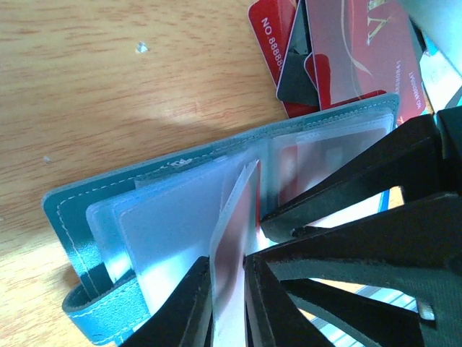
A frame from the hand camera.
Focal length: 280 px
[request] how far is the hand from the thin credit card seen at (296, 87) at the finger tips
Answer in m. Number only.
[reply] 0.076
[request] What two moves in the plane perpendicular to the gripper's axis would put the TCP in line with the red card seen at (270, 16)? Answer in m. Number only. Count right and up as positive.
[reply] [0.013, 0.078]
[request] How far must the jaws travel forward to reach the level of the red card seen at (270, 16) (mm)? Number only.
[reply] 42
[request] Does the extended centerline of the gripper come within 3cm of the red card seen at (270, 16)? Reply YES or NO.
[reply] NO
